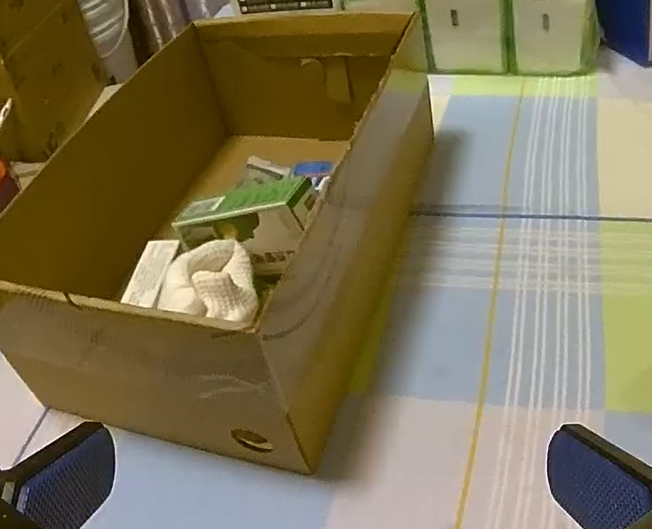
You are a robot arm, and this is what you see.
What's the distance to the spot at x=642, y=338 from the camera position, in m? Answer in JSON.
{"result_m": 0.39}

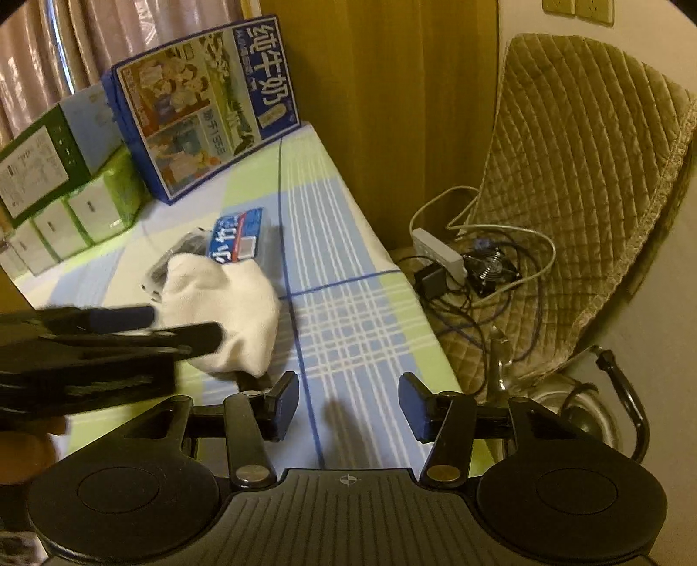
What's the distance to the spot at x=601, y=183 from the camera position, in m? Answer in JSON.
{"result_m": 0.37}

